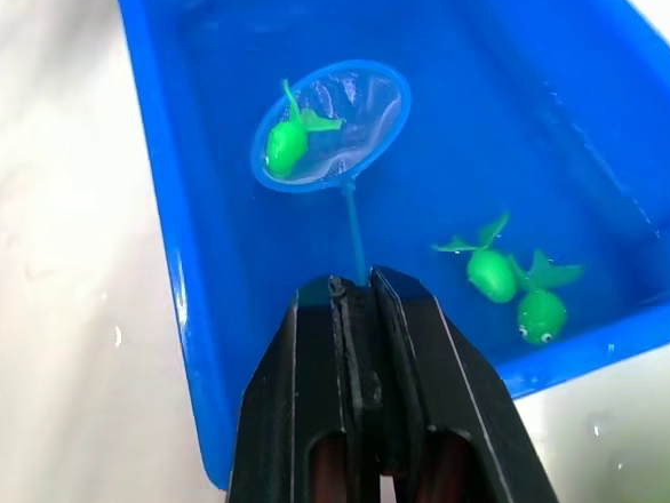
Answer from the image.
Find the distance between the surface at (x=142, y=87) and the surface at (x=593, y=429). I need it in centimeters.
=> I get 22.1 cm.
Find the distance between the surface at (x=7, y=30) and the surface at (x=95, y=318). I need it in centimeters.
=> I get 25.7 cm.
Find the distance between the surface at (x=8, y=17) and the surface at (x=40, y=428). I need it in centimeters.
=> I get 31.3 cm.
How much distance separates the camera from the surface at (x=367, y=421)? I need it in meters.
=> The depth is 0.061 m.
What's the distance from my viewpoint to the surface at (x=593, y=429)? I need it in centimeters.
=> Roughly 17.4 cm from the viewpoint.
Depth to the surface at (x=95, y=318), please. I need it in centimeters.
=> Close to 23.0 cm.
